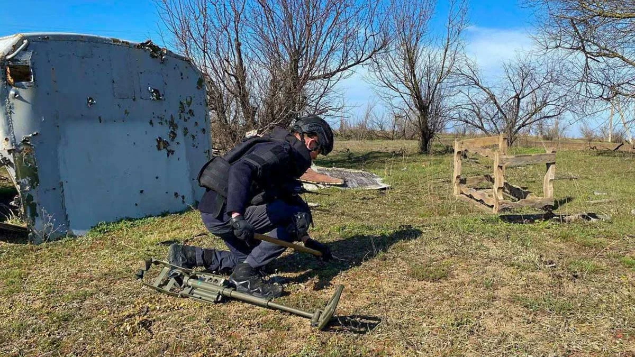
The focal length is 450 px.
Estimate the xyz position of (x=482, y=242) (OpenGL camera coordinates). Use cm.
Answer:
(179, -69, -492)

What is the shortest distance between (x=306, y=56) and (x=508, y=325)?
1063 cm

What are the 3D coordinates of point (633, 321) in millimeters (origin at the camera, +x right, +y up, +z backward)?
(2137, -969, -3066)

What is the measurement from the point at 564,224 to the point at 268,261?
4.09 meters

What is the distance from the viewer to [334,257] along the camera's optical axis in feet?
14.9

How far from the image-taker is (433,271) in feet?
13.5

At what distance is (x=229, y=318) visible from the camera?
10.8 ft

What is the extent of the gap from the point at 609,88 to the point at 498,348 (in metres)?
13.2

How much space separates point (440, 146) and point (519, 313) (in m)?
17.7

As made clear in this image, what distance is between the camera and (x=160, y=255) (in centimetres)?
481

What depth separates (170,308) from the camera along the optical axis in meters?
3.45

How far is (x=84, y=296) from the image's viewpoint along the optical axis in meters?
3.74

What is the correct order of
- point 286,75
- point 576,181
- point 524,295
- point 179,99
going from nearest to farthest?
point 524,295
point 179,99
point 576,181
point 286,75

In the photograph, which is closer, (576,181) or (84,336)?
(84,336)

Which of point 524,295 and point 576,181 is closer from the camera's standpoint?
point 524,295

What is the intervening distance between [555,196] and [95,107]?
7992mm

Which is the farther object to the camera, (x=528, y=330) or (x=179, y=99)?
(x=179, y=99)

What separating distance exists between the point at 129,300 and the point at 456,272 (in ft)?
9.21

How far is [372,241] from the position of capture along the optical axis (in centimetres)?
500

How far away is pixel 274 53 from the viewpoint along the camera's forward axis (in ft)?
40.5

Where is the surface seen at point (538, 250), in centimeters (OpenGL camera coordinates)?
(226, -74, -464)

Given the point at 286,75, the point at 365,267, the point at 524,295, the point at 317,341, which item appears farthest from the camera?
the point at 286,75

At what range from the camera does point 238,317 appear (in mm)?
3291
